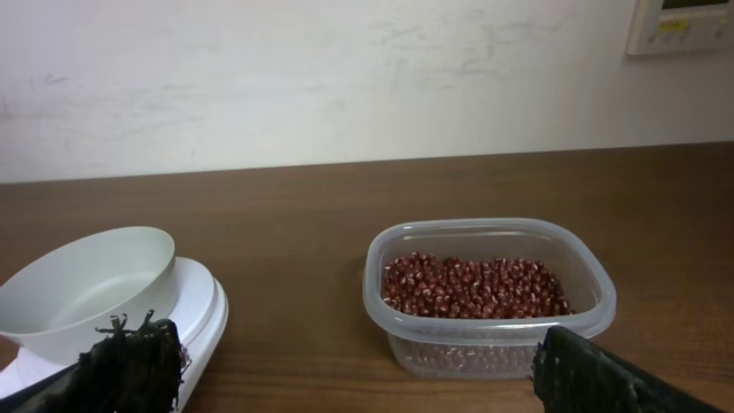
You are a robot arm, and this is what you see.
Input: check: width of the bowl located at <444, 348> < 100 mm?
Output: nope
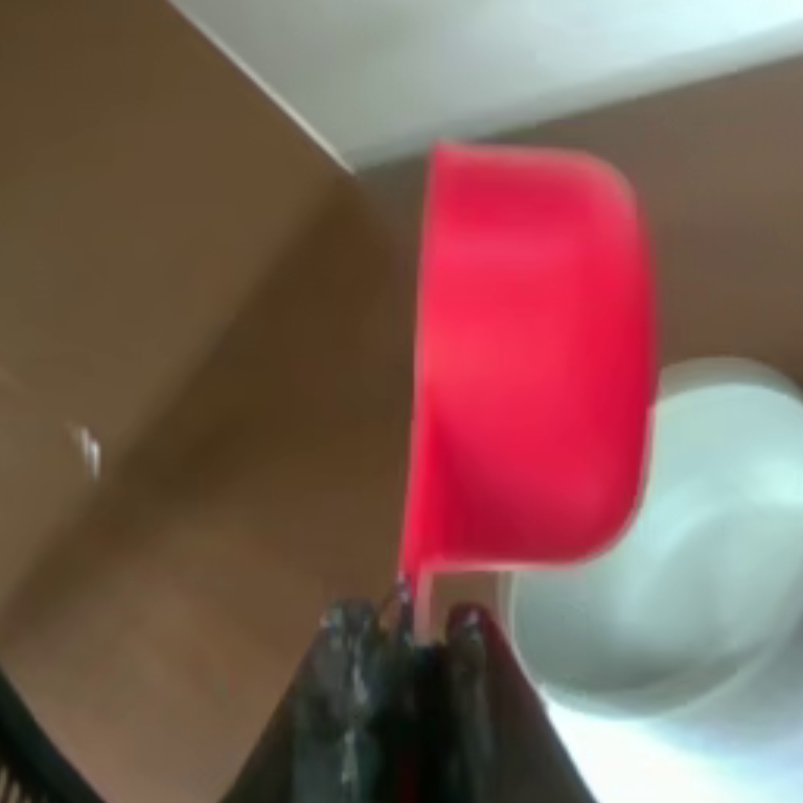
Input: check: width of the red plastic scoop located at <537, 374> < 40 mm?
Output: yep
